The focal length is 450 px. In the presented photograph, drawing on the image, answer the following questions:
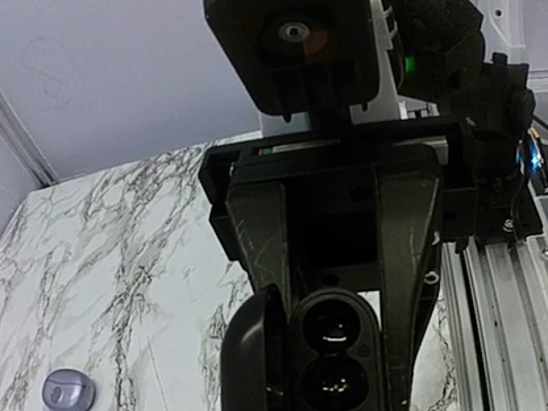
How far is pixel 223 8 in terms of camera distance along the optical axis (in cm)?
8.8

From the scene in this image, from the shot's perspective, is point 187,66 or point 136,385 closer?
point 136,385

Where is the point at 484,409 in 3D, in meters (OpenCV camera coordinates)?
(0.152, 0.149, 0.276)

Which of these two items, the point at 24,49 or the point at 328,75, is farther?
the point at 24,49

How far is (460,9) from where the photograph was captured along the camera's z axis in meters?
0.229

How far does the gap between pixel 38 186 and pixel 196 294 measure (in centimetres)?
55.4

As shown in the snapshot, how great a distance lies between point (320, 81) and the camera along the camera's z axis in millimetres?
112

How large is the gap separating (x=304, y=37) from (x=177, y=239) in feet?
1.485

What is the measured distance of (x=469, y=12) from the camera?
233mm

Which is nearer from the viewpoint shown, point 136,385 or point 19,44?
point 136,385

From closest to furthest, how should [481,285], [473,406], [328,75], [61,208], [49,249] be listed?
[328,75] < [473,406] < [481,285] < [49,249] < [61,208]

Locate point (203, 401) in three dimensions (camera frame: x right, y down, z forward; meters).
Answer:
(-0.065, 0.169, 0.360)

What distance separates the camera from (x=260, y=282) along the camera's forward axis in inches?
4.98

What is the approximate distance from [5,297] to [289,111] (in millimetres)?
623

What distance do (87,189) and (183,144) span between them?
0.589ft

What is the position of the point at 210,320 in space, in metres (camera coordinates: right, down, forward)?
(-0.064, 0.111, 0.423)

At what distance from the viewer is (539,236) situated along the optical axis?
36.6 cm

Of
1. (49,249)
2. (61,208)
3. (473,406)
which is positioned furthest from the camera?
(61,208)

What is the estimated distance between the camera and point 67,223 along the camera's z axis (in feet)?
2.122

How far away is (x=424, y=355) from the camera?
0.323 m

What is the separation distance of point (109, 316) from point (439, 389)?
35.6cm

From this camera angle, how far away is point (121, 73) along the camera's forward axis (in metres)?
0.665

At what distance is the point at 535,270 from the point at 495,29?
0.697 ft
